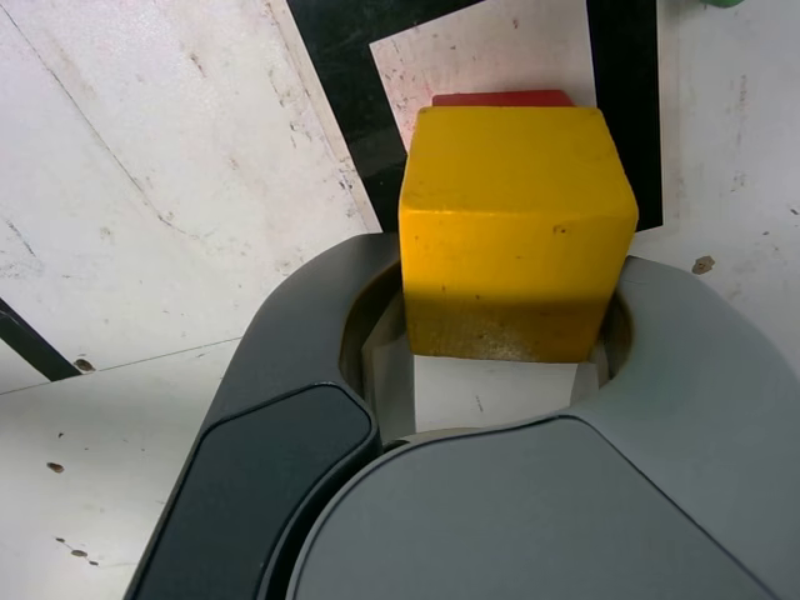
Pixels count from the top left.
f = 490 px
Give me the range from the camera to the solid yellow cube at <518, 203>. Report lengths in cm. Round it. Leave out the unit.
8
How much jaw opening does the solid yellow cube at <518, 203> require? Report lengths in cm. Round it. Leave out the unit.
4
